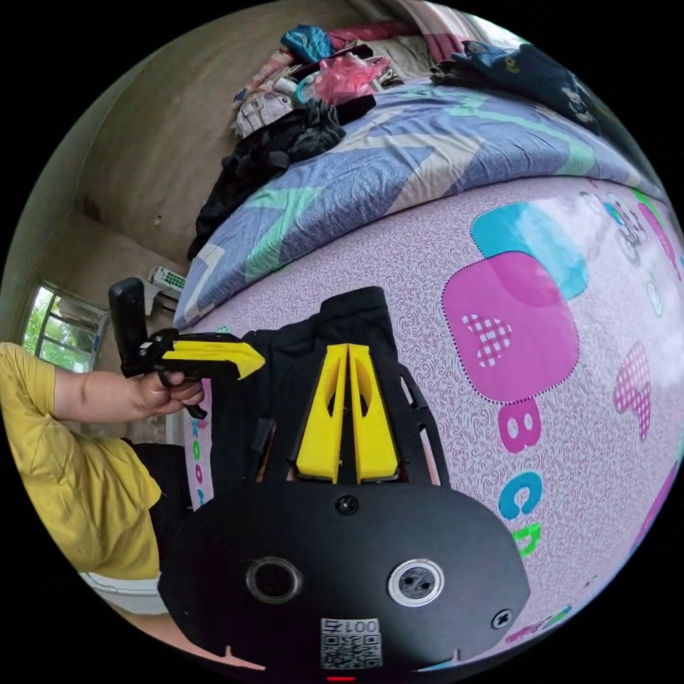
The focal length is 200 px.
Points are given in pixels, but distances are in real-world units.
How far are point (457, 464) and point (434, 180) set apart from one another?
0.332 meters

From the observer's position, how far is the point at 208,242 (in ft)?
1.643

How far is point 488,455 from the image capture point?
14.0 centimetres

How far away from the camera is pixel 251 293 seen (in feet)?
1.241

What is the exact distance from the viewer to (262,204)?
0.372m

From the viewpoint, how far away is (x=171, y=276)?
6.310 ft

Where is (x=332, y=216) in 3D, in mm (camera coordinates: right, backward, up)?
(-18, -254, 190)

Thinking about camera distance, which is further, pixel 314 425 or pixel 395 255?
pixel 395 255

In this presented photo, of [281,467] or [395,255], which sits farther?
[395,255]

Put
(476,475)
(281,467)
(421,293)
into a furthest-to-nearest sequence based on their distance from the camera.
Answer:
(421,293) → (476,475) → (281,467)

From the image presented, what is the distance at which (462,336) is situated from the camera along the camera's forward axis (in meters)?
0.180

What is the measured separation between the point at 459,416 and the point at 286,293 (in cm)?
30.2

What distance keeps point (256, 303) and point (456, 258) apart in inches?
13.38

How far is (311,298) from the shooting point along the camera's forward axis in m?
0.293

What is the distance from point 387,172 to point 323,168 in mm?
170

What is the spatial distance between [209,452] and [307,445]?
420mm

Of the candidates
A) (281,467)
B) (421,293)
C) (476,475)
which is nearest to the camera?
(281,467)

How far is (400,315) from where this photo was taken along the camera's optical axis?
0.219 metres

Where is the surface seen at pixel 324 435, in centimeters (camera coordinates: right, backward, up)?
(-0.7, -6.9, -3.1)

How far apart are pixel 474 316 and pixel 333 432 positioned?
0.607ft

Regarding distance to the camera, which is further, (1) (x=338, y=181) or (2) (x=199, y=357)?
(1) (x=338, y=181)

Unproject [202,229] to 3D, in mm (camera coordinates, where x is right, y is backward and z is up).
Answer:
(-456, -482, 384)

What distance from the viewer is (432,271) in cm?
21.2
